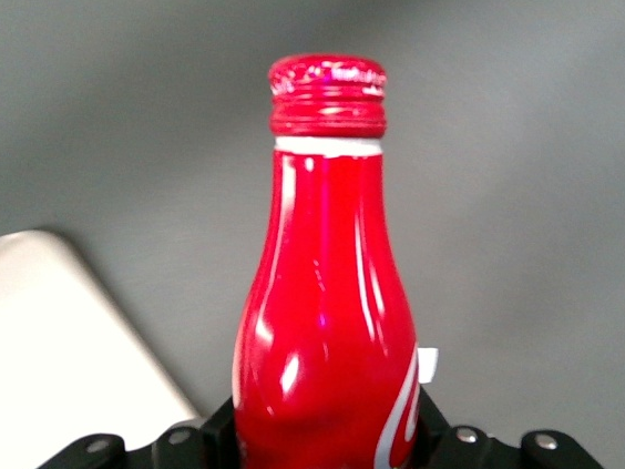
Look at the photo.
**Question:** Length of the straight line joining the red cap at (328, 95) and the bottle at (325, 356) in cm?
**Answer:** Roughly 5.5 cm in a straight line.

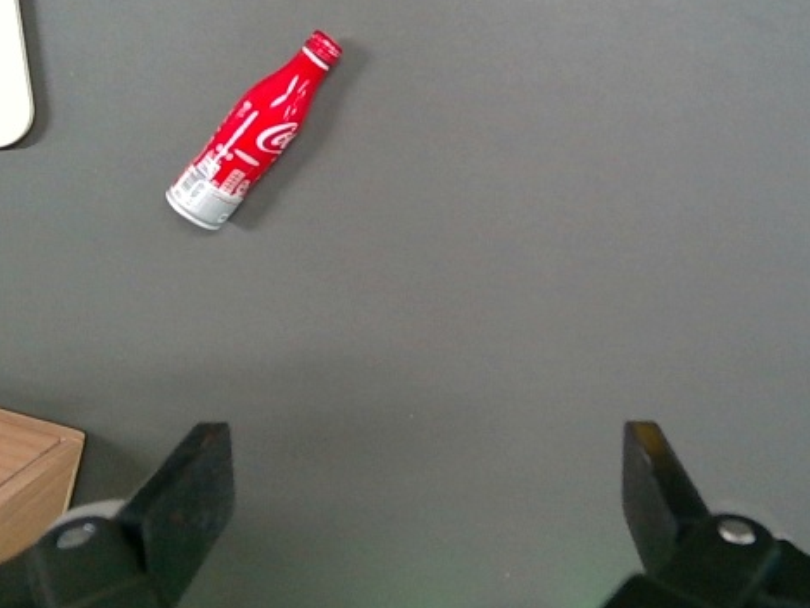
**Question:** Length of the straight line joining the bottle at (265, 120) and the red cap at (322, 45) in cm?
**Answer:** Roughly 7.5 cm in a straight line.

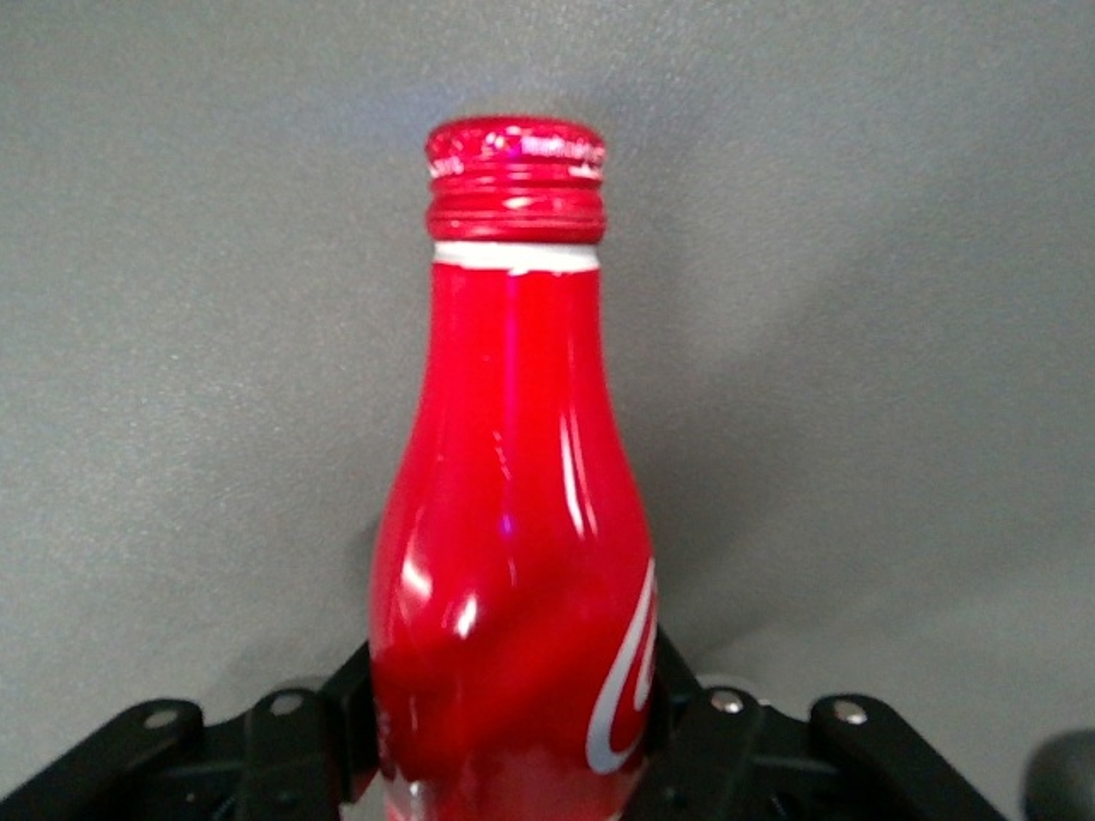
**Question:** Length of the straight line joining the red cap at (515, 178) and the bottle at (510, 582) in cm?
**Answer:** Roughly 6.1 cm in a straight line.

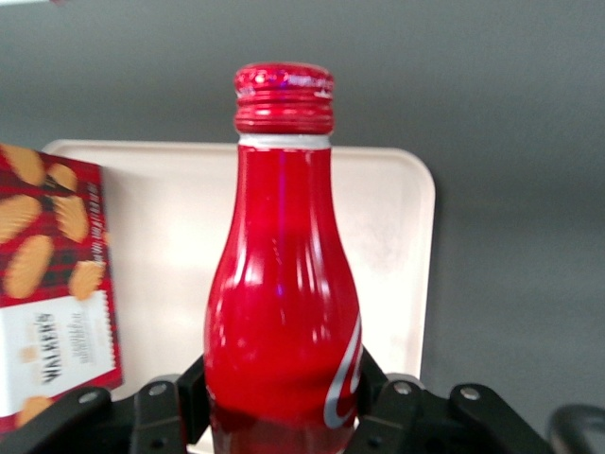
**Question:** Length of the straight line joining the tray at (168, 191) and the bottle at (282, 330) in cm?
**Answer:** Roughly 27.3 cm in a straight line.

